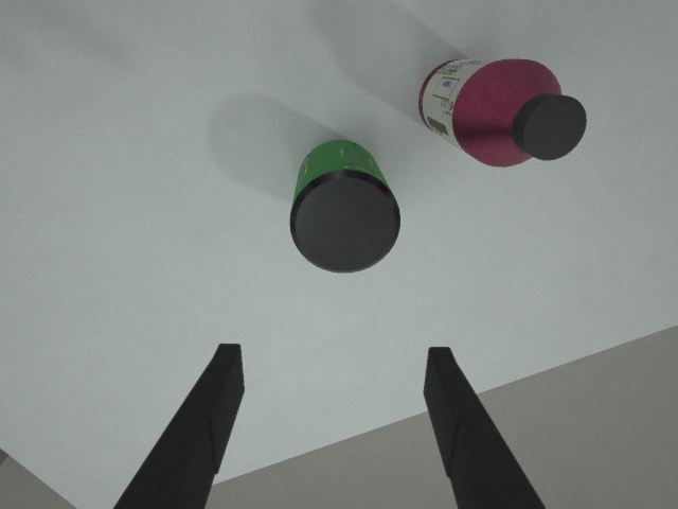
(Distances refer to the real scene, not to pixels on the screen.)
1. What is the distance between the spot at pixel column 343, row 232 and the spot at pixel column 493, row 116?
11.1 cm.
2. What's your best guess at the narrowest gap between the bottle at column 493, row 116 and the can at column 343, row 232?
5.1 cm.
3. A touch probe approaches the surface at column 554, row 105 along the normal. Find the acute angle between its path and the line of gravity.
0°.
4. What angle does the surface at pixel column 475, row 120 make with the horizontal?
62°.
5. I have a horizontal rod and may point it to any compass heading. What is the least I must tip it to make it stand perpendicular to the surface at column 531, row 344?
90°.
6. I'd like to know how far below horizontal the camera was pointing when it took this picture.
64°.
